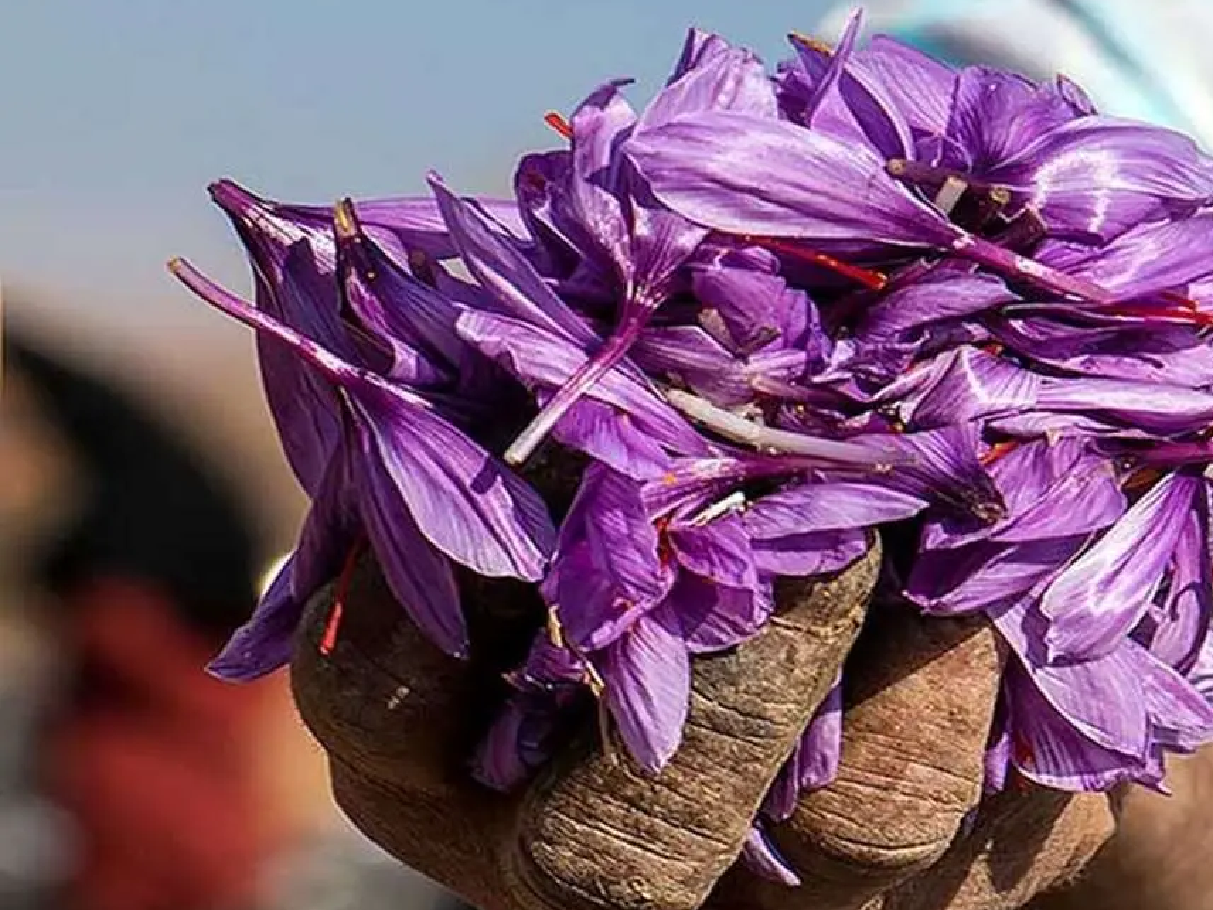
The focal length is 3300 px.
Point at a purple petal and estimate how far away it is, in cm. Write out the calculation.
Position in the image: (779, 181)
Endpoints: (626, 147), (951, 228)
Size in the image = sqrt((951 - 626)^2 + (228 - 147)^2) = 335 px
Real size ≈ 3.8 cm
Depth = focal length * real size / size in the image = 3300 * 3.8 / 335 = 37.4 cm
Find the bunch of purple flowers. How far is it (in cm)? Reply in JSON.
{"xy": [827, 404], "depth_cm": 37.4}
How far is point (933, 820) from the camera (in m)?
0.396
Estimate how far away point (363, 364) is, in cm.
37.3
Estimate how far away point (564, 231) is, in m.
0.374
